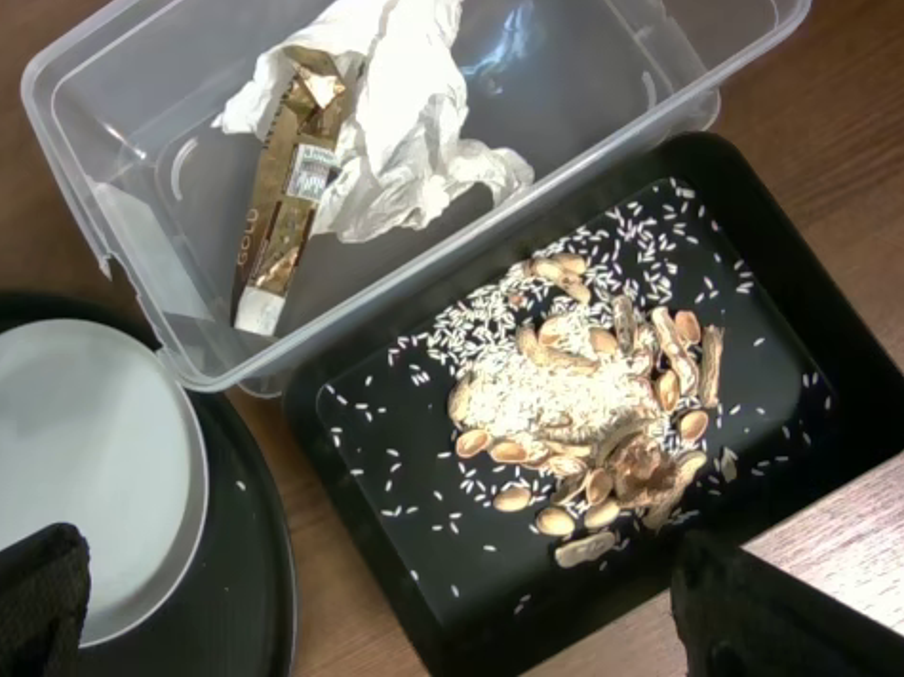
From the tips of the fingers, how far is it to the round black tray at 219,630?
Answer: Around 0.304 meters.
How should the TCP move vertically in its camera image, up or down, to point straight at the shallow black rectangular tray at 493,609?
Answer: Down.
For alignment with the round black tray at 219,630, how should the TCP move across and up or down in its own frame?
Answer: Left: 0.091 meters, then down: 0.230 meters.
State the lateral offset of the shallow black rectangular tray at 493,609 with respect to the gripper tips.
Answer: Right: 0.063 meters.
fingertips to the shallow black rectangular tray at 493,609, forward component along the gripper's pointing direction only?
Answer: Around 0.173 meters.
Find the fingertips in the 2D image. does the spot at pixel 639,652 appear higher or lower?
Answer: Lower.
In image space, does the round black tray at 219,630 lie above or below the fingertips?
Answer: Below.
